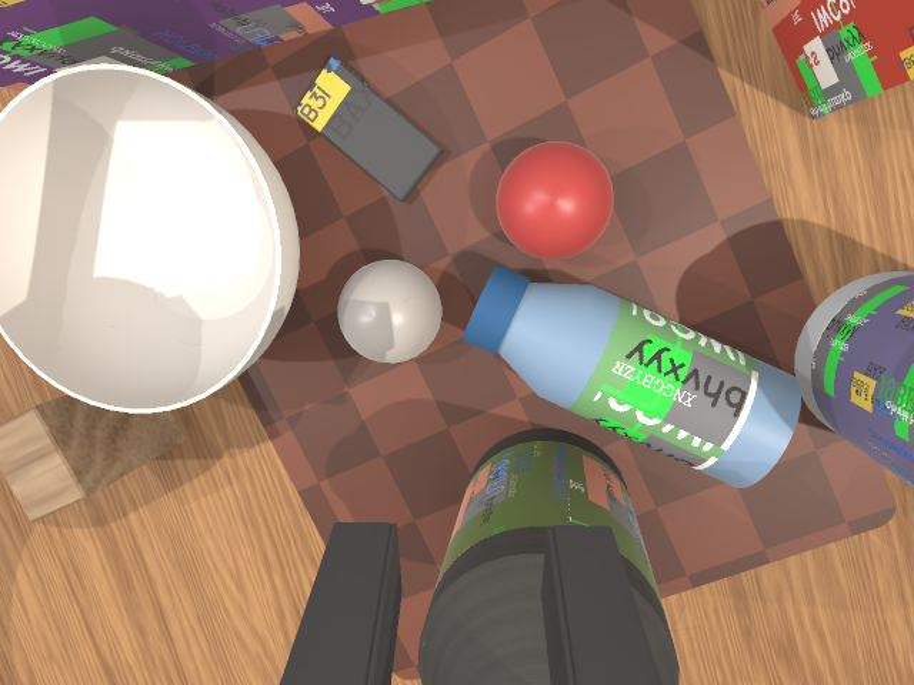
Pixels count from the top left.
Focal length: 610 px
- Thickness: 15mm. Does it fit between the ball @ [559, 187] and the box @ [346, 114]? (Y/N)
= Y
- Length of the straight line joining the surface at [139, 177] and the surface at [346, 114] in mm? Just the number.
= 88
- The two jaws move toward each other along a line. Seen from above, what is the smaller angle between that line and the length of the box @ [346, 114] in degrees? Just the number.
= 40
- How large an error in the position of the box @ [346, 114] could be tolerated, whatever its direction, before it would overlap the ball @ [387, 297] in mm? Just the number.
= 23
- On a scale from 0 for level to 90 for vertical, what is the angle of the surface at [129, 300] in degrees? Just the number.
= 43
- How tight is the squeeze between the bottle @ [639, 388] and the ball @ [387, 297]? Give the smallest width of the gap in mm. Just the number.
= 10
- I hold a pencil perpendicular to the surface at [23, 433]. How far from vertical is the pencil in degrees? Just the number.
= 0
